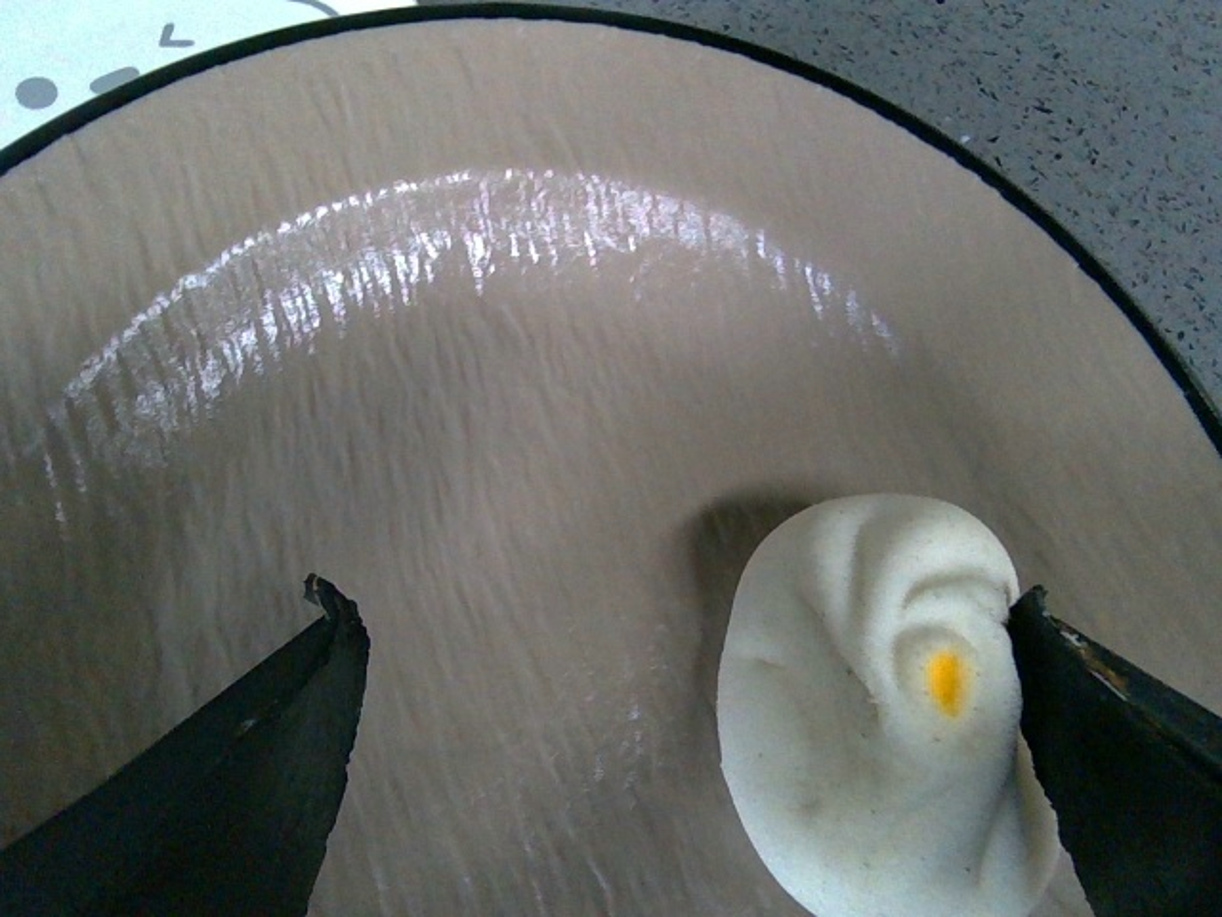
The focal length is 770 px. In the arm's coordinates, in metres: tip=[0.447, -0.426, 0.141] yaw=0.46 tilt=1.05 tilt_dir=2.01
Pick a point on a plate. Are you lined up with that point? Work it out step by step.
Plate: at (482, 319)
Spot straight below the gripper: (657, 677)
Error right in the picture ≈ -0.032 m
Error up in the picture ≈ 0.062 m
Picture right, in the arm's axes = (cos(yaw), sin(yaw)) = (cos(0.46), sin(0.46)) = (0.896, 0.444)
Picture up, in the arm's axes = (-sin(yaw), cos(yaw)) = (-0.444, 0.896)
Move = error right × picture right + error up × picture up = -0.032 × (0.896, 0.444) + 0.062 × (-0.444, 0.896) = (-0.056, 0.041) m
Goal = tip + move = (0.447, -0.426) + (-0.056, 0.041) = (0.391, -0.385) m
Distance to move = √((-0.056)² + 0.041²) = 0.069 m
Lined up (within 0.02 m)? 0.069 ≥ 0.02, so no
